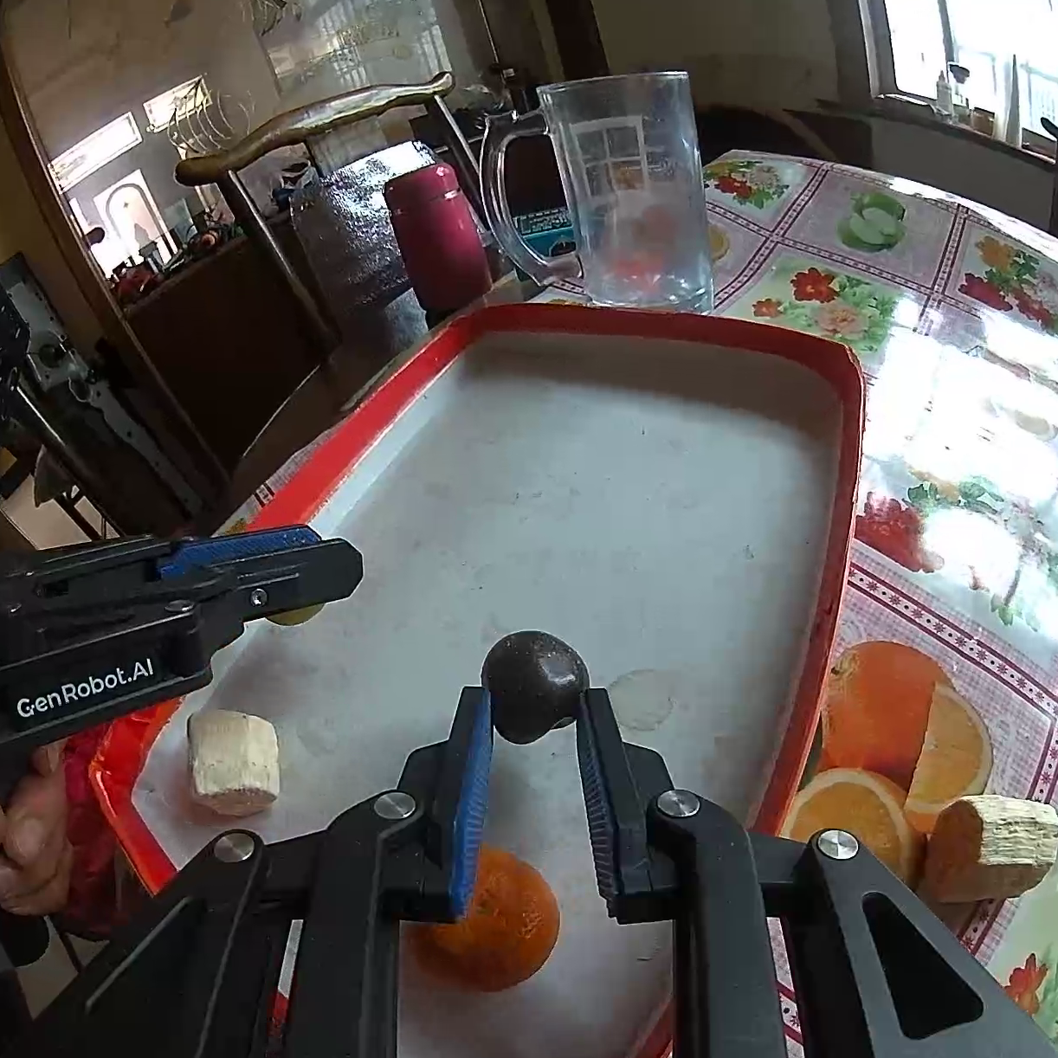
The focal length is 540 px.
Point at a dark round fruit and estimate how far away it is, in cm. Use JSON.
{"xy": [534, 686], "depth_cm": 12.1}
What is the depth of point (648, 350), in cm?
24.5
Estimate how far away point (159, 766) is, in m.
0.16
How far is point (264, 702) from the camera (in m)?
0.18
